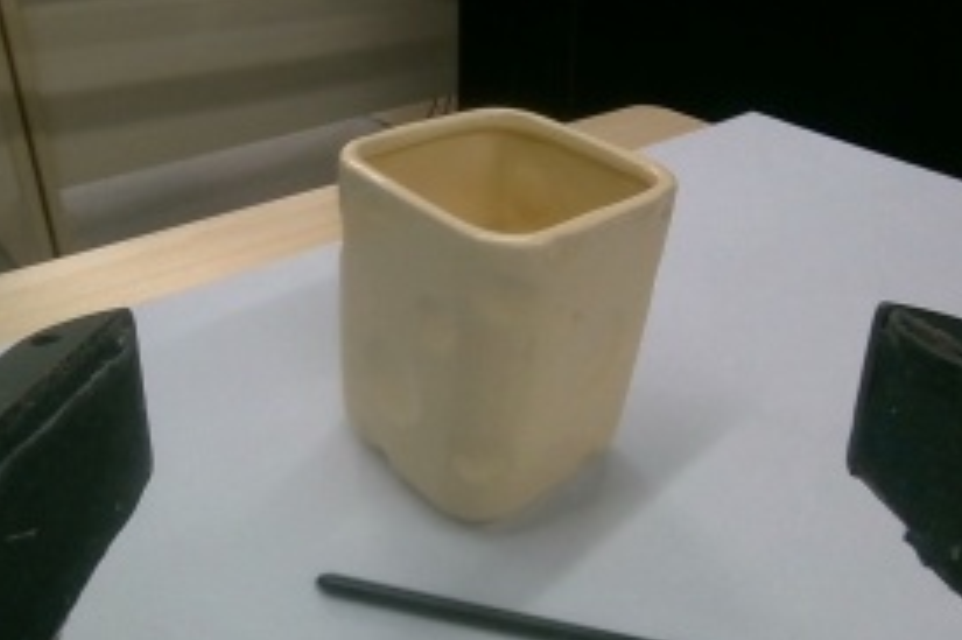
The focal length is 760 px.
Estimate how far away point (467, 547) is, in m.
0.240
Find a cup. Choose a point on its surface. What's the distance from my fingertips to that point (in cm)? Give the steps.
Where the fingertips would meet: pixel (489, 336), depth: about 11.4 cm
Cup: pixel (498, 306), depth: about 19.6 cm
Forward = object depth - fingertip depth = 19.6 - 11.4 = 8.2 cm
Right of the fingertips: about 0.9 cm
Down from the fingertips: about -0.2 cm
Total distance = sqrt(forward^2 + right^2 + down^2) = sqrt(8.2^2 + 0.9^2 + (-0.2)^2) = 8.3 cm
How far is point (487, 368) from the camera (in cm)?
20.6
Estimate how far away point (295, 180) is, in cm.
183.6
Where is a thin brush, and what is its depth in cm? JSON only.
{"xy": [592, 638], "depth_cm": 21.3}
